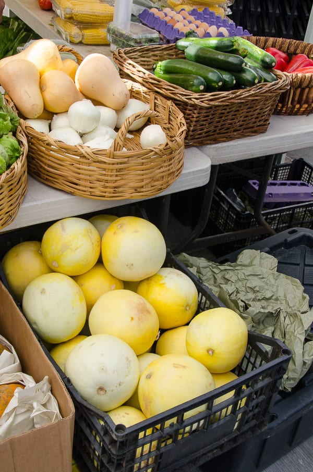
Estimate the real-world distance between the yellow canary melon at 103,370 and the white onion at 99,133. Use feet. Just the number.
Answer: 1.9
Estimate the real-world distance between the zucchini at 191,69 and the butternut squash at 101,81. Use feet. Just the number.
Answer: 1.0
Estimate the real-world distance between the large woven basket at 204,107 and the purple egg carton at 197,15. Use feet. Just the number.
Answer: 2.9
